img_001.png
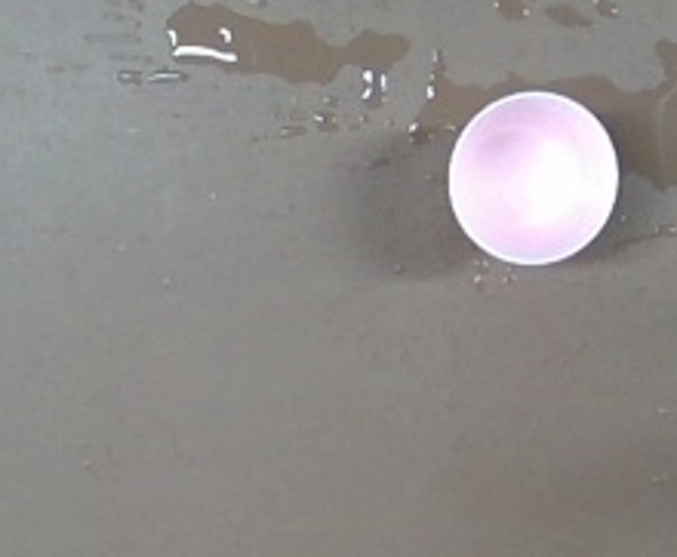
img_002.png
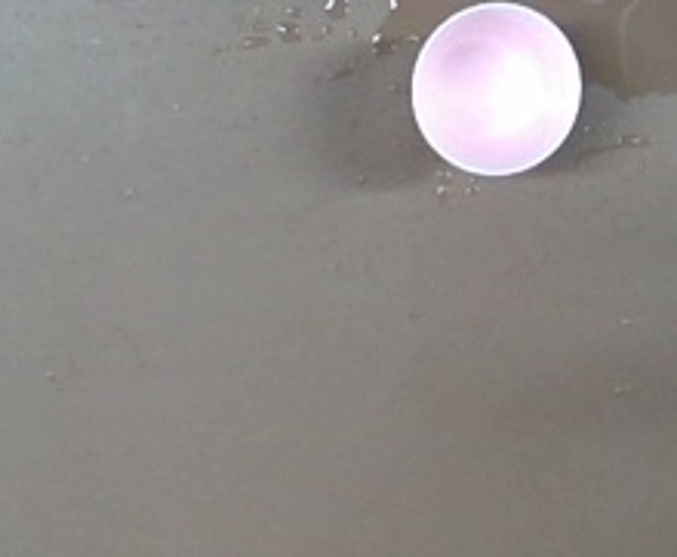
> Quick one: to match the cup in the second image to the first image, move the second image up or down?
down
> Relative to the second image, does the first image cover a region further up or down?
up
